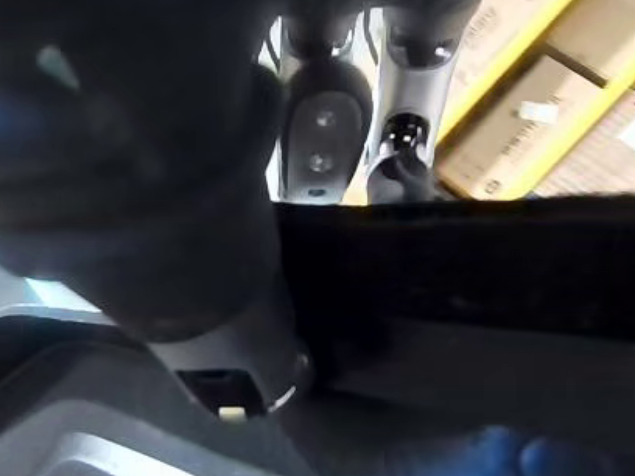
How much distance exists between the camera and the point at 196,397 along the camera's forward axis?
3.68 inches

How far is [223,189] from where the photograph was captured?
0.07 m

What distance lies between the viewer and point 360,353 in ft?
0.32

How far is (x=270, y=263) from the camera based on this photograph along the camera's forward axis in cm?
8.2

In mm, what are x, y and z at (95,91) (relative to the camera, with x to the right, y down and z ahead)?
(-24, -16, 49)

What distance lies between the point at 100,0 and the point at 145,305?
1.83 inches

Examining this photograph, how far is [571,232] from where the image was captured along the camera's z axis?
0.07 metres

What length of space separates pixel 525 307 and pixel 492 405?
22mm

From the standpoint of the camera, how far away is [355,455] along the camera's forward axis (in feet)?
0.33

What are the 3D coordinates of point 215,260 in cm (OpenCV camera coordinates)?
(-1.7, 0.4, 7.4)

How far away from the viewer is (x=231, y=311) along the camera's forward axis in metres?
0.08

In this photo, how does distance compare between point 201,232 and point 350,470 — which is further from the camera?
point 350,470

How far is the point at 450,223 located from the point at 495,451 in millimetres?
45

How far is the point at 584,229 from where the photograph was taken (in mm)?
72

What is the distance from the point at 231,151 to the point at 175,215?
0.47 inches

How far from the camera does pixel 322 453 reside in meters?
0.10

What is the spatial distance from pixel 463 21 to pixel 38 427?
0.19 metres

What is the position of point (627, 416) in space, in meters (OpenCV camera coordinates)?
(0.050, 0.029, 0.081)

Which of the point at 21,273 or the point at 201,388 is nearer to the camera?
the point at 21,273

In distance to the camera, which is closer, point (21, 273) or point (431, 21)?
point (21, 273)

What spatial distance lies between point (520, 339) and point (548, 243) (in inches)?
0.74
